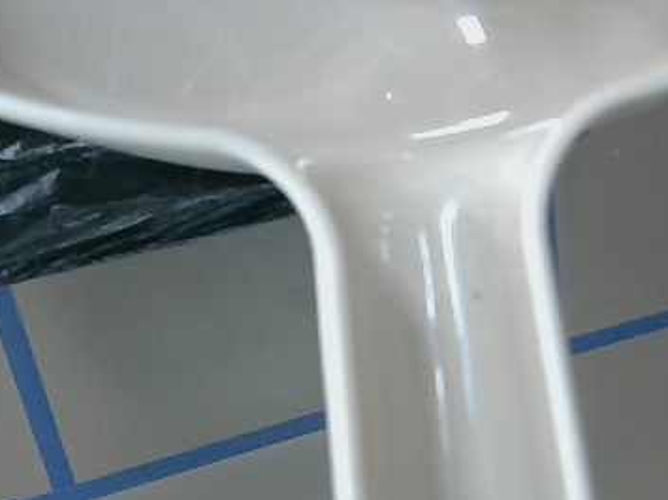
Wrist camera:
What depth does the camera see point (507,350) at? A rough figure will do.
0.13 m.

From the camera's viewpoint, is point (236,164) closer in than point (373,87)? Write 1 for yes and 0 for no.
1

How far is point (236,164) located from point (572,0)? A rough figure will do.
~0.10 m

Point (627,12) vs point (589,493), which is nearer the lens?
I'd say point (589,493).

